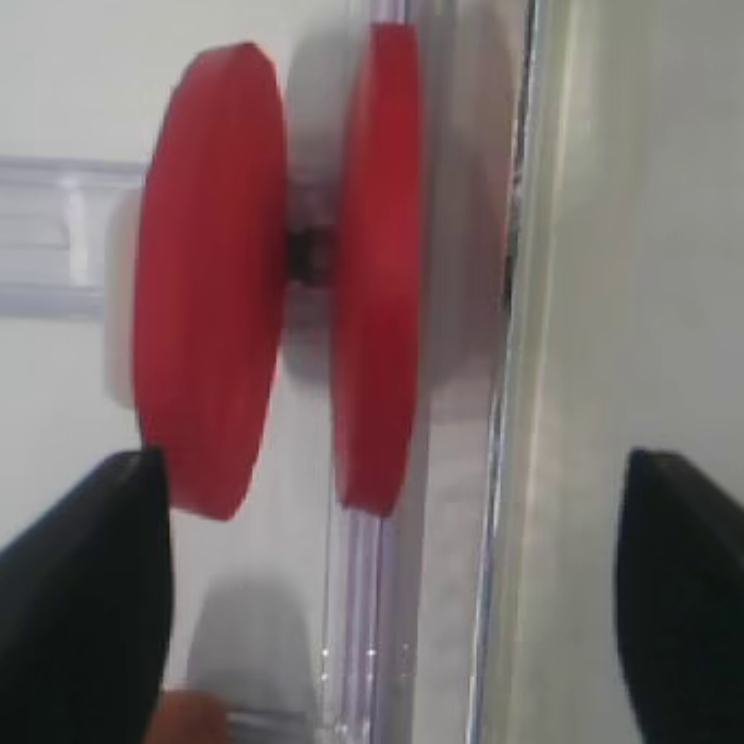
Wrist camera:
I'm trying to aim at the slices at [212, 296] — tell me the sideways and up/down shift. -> 26 mm to the left, then 7 mm up
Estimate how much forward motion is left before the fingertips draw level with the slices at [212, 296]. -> approximately 39 mm
